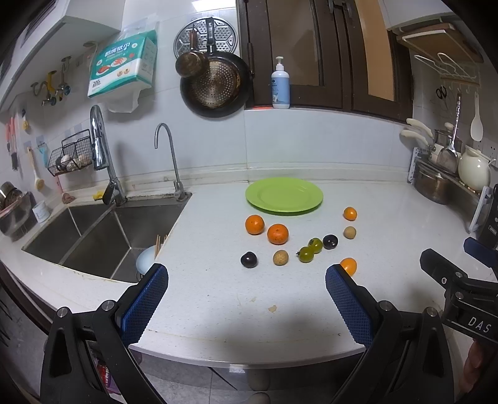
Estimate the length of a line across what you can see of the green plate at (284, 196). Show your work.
Real size ≈ 21.5 cm
Edges: (245, 196), (323, 196)
Apparent size = 323 − 245 = 78 px
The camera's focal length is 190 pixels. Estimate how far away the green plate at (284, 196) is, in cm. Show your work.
Distance from the camera = focal length × real size / apparent size = 190 × 21.5 / 78 = 52.4 cm
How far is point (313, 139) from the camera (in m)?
0.588
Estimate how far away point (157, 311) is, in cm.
24.3
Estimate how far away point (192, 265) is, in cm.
33.1
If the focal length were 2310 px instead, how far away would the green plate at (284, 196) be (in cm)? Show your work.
Distance from the camera = focal length × real size / apparent size = 2310 × 21.5 / 78 = 636.7 cm
